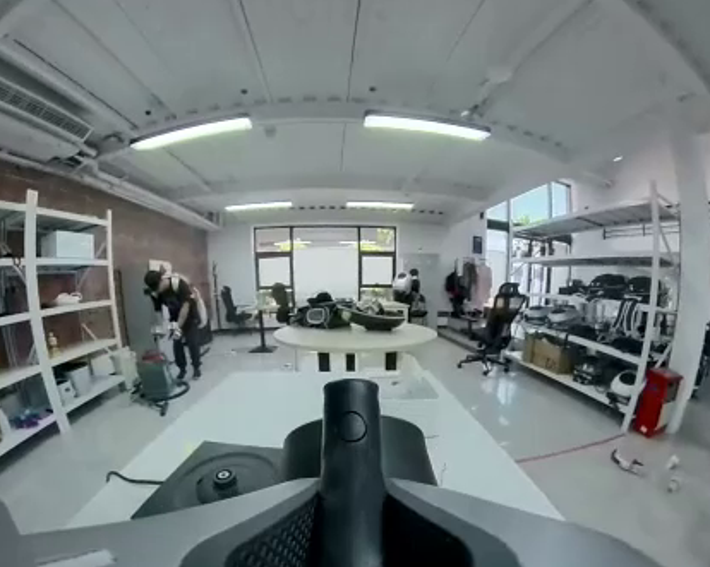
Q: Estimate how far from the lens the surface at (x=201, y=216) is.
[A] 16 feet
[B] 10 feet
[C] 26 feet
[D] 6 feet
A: A
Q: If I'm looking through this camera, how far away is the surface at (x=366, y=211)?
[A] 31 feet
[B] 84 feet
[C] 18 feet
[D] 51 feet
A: C
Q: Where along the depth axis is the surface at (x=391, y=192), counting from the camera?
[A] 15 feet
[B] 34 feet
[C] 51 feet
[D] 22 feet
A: A
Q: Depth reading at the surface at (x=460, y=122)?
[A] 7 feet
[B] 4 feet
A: A
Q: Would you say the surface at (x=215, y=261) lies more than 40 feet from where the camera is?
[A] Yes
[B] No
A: B
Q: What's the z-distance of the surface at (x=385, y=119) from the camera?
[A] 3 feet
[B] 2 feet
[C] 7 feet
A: C
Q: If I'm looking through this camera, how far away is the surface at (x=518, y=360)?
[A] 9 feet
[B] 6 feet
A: A
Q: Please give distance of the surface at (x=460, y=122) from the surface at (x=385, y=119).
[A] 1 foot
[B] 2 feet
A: B
